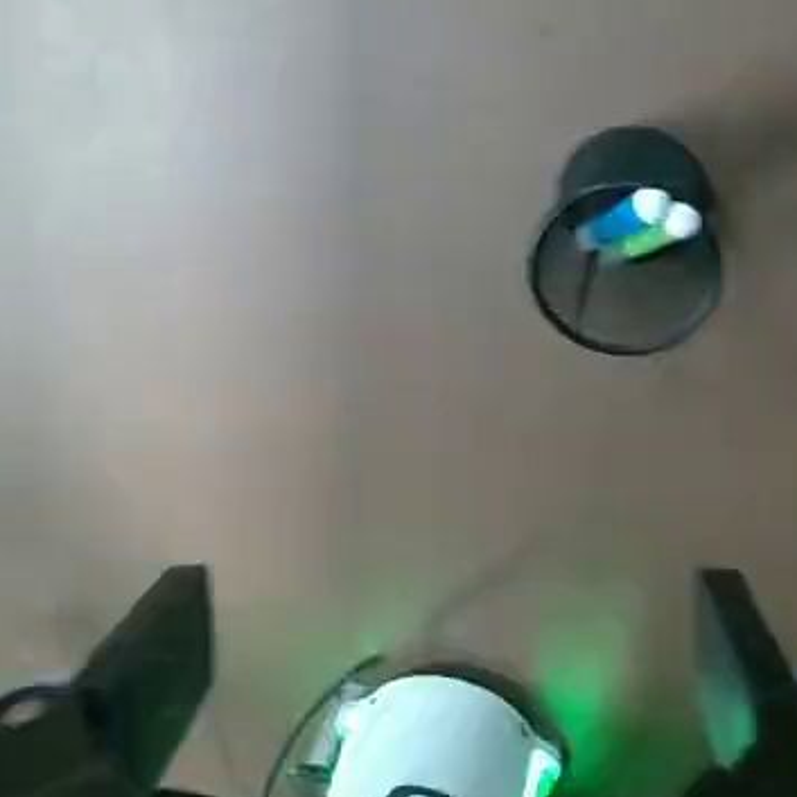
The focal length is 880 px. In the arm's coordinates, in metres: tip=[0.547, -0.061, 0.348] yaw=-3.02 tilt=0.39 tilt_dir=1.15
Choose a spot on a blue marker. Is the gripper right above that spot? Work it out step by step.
Blue marker: pixel (610, 226)
Where the gripper would land: (627, 99)
Gap right in the image ≈ -0.003 m
Gap up in the image ≈ -0.058 m
Image right, in the arm's axes = (cos(yaw), sin(yaw)) = (cos(-3.02), sin(-3.02)) = (-0.993, -0.121)
Image up, in the arm's axes = (-sin(yaw), cos(yaw)) = (0.121, -0.993)
Move = gap right * image right + gap up * image up = -0.003 * (-0.993, -0.121) + (-0.058) * (0.121, -0.993) = (-0.004, 0.058) m
New position = tip + move = (0.547, -0.061) + (-0.004, 0.058) = (0.543, -0.003) m
Distance to move = sqrt((-0.004)^2 + 0.058^2) = 0.058 m
Lined up (within 0.02 m)? 0.058 >= 0.02, so no
